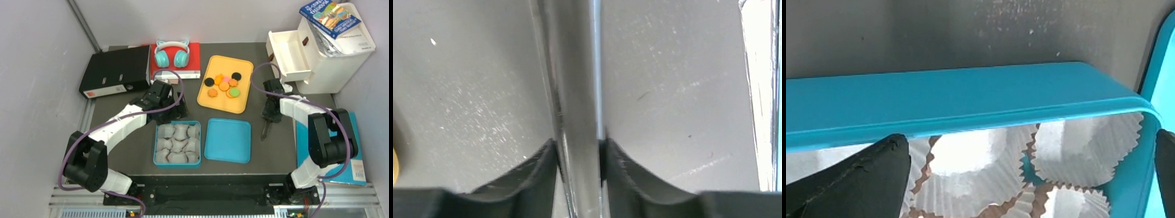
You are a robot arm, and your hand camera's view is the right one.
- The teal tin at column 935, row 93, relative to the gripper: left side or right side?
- left
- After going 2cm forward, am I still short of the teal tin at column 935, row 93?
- yes
